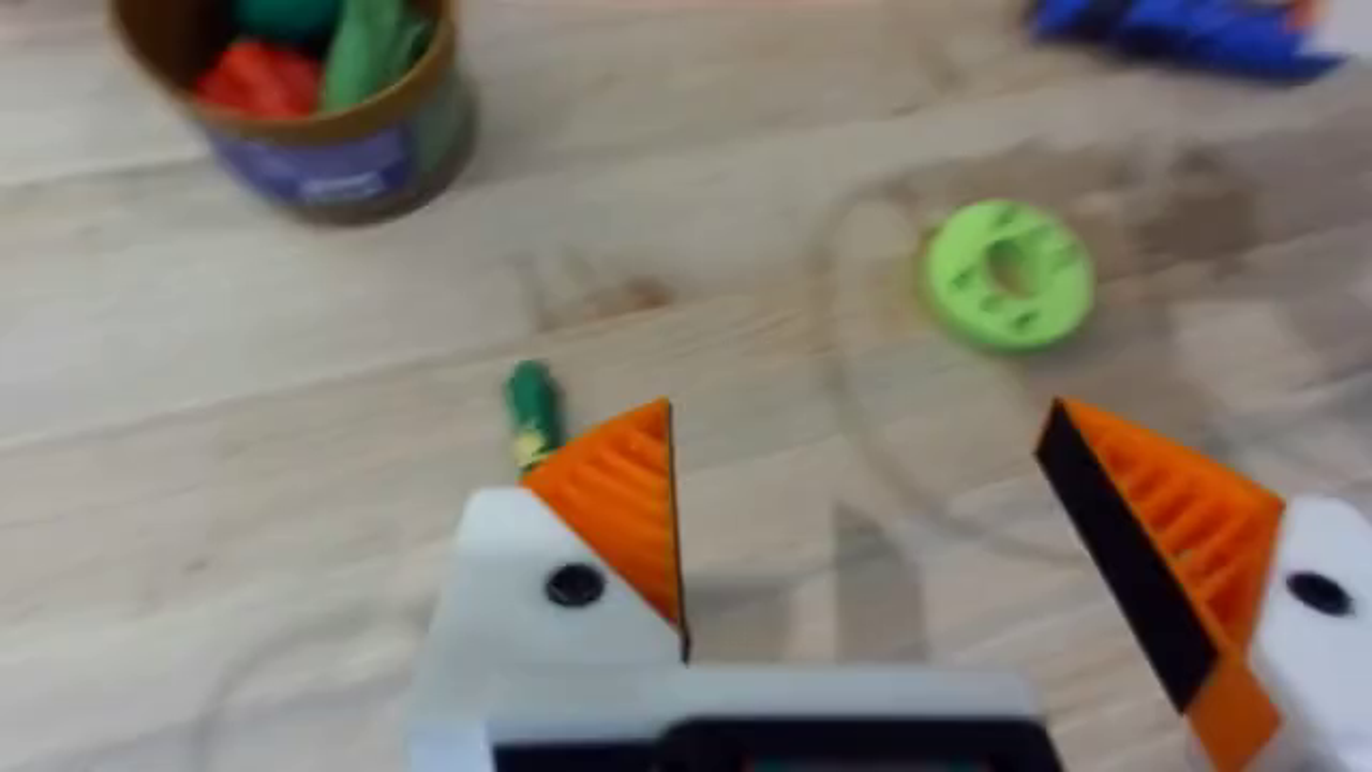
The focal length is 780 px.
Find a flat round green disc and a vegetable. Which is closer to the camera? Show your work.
Flat round green disc: pixel (1008, 273), depth ≈ 44.4 cm
Vegetable: pixel (528, 412), depth ≈ 36.4 cm
Compare the depths: 36.4 < 44.4
Answer: vegetable
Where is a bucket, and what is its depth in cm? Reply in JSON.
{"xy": [322, 166], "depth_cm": 34.4}
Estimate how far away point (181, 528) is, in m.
0.352
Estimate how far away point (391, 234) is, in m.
0.407
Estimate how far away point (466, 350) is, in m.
0.393
